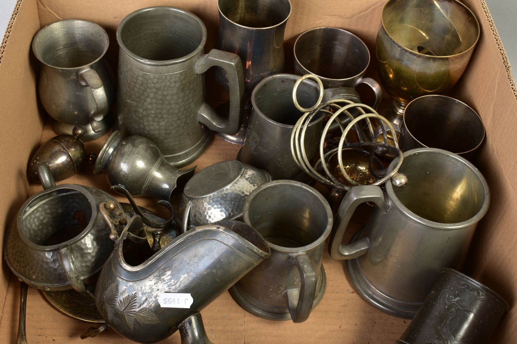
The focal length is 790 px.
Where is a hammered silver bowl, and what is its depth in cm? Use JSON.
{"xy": [219, 193], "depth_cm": 64.7}
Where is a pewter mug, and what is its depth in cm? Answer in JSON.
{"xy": [411, 228], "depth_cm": 60.3}
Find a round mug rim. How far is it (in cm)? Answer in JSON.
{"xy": [430, 222], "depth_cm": 59.5}
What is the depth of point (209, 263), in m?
0.57
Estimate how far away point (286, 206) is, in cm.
65.4
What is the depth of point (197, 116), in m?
0.73
